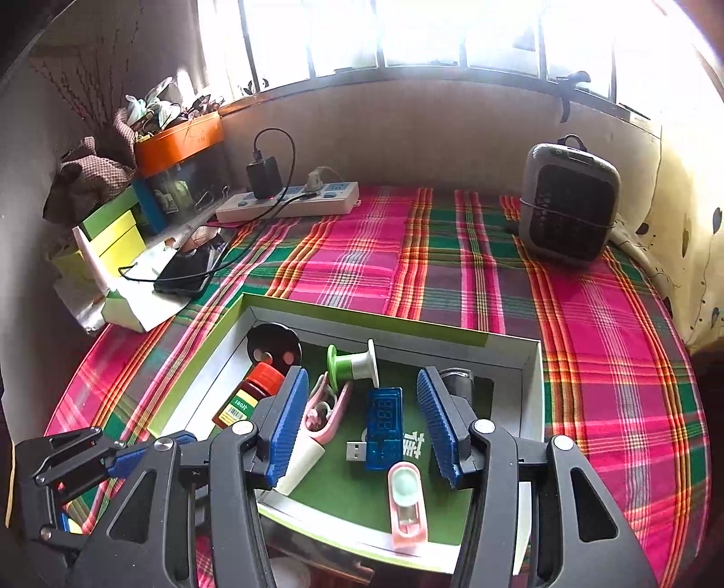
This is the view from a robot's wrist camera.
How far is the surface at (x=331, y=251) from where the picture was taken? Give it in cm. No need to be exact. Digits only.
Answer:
33
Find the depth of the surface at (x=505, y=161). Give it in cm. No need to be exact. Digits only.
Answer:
38
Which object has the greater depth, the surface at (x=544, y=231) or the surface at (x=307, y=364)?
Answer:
surface at (x=544, y=231)
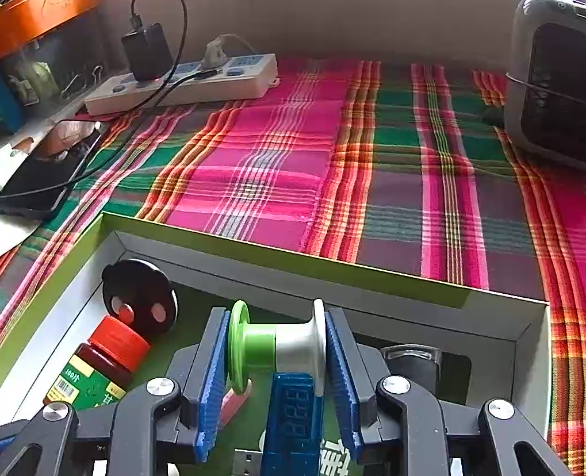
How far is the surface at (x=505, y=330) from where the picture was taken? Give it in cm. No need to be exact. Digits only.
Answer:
14
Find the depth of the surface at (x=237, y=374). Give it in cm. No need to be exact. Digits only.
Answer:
11
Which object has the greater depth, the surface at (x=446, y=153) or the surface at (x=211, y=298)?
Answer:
surface at (x=446, y=153)
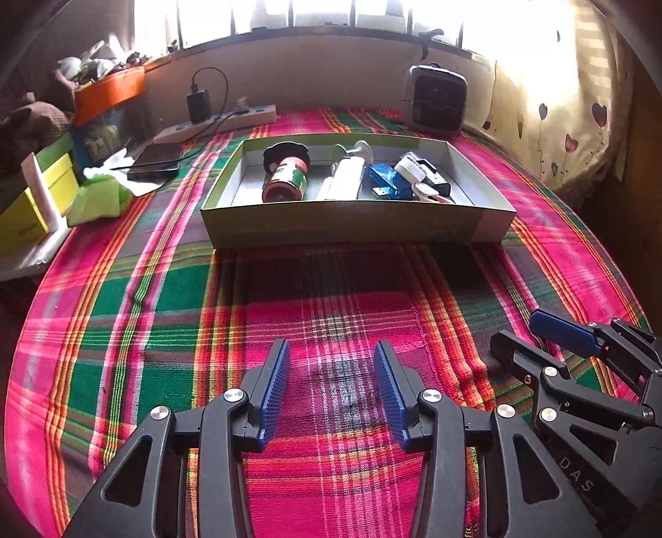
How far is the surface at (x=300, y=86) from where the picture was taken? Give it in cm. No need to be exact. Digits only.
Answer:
46
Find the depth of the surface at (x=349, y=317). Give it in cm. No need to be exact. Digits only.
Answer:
14
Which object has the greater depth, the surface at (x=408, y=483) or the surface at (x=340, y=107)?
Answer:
surface at (x=340, y=107)
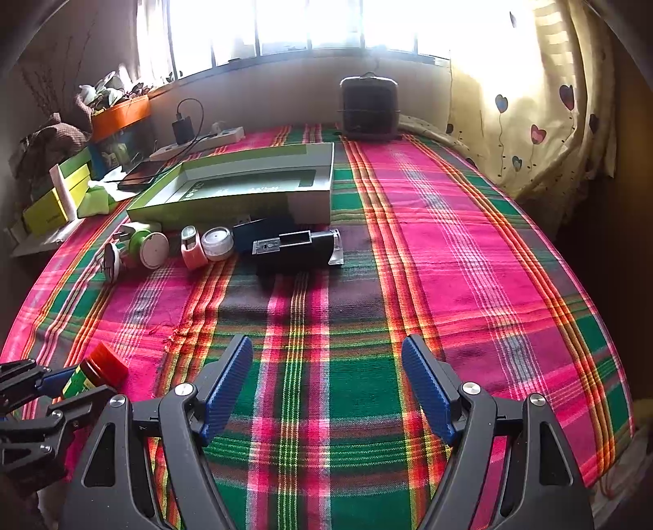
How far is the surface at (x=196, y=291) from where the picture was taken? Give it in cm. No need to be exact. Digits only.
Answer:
18
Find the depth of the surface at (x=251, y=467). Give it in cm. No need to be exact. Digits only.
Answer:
9
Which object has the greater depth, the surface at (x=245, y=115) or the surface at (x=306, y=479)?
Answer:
surface at (x=245, y=115)
